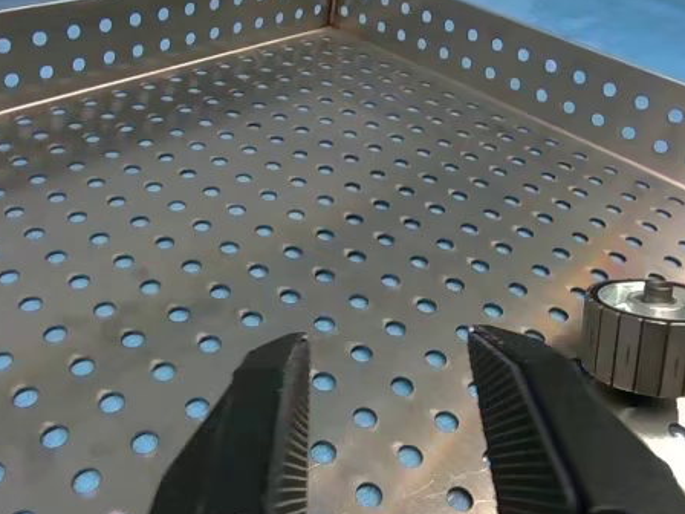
(1) How much more remote from the camera is point [294, 77] than point [557, 404], in cm?
Solution: 26.3
(2) Depth estimate for the steel tray at [116, 199], please. In cm, please.
Solution: 23.9
(3) Quick one: point [123, 318] or point [568, 250], which is farther out from the camera?
Solution: point [568, 250]
